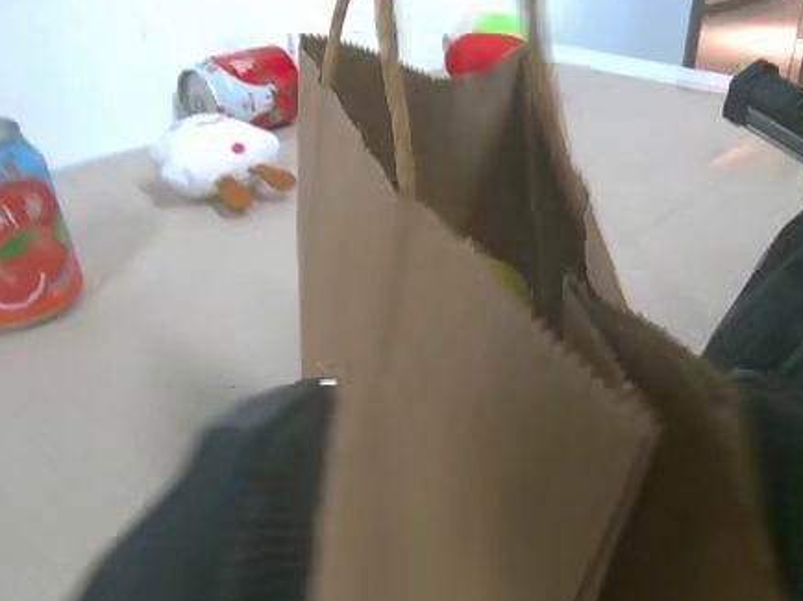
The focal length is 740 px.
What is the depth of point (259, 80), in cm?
59.6
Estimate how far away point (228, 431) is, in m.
0.082
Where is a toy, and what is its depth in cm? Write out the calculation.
Location: (210, 154)
Edge pixels: (213, 195), (240, 120)
Apparent size = √((240 - 213)² + (195 - 120)²) = 80 px
Actual size ≈ 5.5 cm
Depth = focal length × actual size / apparent size = 740 × 5.5 / 80 = 50.9 cm
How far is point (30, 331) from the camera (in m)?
0.368
